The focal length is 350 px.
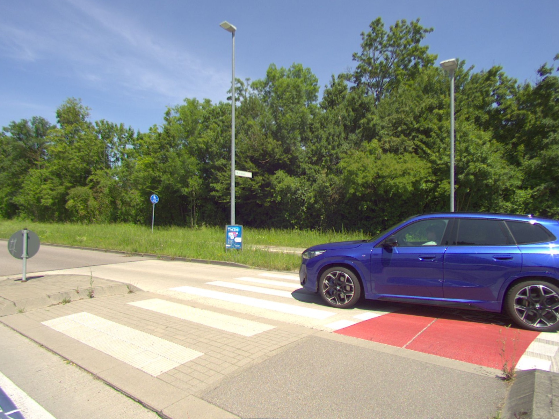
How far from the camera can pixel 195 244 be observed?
14.2 metres

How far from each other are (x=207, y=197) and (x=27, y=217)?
129ft

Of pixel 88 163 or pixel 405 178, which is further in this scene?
pixel 88 163

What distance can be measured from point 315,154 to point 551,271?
18582 millimetres

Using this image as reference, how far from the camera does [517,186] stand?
1843 centimetres

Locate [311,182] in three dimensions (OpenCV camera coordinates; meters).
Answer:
(2.07, -1.73, 23.04)

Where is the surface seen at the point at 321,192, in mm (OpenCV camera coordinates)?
(2524, -989, 21435)

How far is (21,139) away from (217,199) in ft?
147

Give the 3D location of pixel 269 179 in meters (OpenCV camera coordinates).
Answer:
(-0.63, -1.83, 21.73)

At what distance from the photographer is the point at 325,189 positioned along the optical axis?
2086cm

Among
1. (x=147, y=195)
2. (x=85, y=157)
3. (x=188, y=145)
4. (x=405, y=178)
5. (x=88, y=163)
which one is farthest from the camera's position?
(x=88, y=163)

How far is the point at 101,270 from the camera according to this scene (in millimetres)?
9945

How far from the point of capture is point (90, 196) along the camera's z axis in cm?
3654

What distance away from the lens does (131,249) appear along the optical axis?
15.0m

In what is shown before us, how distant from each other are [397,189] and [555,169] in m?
7.96

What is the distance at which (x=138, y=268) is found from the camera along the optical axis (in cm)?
1097

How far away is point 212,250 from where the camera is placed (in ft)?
42.6

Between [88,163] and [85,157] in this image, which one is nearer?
[85,157]

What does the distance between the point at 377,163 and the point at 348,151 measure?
1.89 m

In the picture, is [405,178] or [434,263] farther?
[405,178]

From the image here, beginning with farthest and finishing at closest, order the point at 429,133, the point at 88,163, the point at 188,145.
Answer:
1. the point at 88,163
2. the point at 188,145
3. the point at 429,133

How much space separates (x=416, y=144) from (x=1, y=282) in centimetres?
2145

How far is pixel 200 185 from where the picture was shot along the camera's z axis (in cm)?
2890
